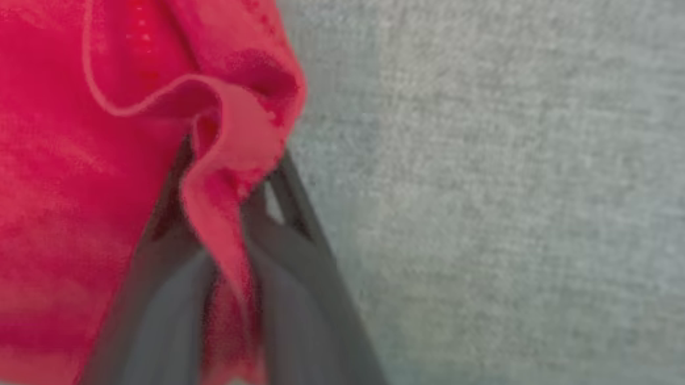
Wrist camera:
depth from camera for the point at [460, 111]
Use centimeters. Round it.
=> 11 centimeters
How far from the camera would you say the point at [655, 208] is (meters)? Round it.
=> 0.11 meters
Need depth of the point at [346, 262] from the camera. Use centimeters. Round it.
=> 11 centimeters
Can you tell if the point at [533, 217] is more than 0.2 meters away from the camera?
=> no
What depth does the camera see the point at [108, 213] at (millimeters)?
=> 101 millimeters
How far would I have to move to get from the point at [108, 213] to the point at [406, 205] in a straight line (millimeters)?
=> 48 millimeters
